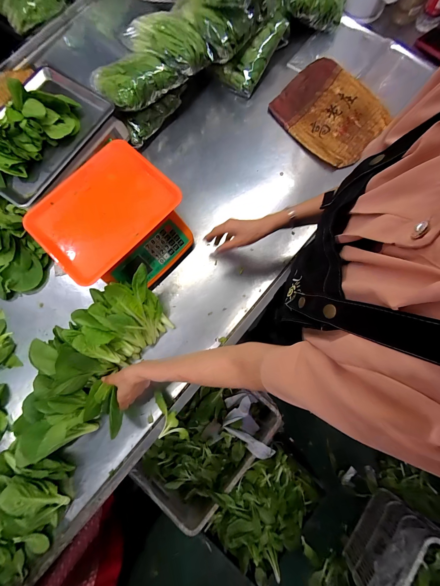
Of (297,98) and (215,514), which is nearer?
(297,98)

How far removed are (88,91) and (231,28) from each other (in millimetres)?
394

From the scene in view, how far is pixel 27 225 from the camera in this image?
51.3cm

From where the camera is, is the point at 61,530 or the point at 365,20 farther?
the point at 365,20

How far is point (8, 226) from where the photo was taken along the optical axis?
0.57 meters

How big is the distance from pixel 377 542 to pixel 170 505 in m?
0.96

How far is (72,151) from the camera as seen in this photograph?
580 mm

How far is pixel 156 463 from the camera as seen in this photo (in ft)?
3.36

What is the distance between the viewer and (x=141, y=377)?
45.9cm

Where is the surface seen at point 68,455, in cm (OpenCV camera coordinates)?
(-34.9, 37.3, 53.7)

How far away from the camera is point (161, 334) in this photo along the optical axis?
0.57m

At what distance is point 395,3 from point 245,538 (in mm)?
1886

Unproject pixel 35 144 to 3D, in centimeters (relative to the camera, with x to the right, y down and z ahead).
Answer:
(-44.0, -35.4, 55.5)

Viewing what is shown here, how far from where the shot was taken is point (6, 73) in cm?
69.8

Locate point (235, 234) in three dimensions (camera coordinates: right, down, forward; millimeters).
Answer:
(32, -124, 495)

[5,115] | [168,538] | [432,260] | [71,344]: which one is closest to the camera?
[432,260]

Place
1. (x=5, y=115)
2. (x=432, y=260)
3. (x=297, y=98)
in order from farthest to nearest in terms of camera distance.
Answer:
(x=297, y=98)
(x=5, y=115)
(x=432, y=260)

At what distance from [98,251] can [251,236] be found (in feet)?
1.09

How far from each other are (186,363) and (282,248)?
37.7 centimetres

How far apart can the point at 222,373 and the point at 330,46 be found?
1.02 m

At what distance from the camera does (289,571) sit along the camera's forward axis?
1200mm

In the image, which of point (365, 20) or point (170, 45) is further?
point (365, 20)

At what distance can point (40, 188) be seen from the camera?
550 mm
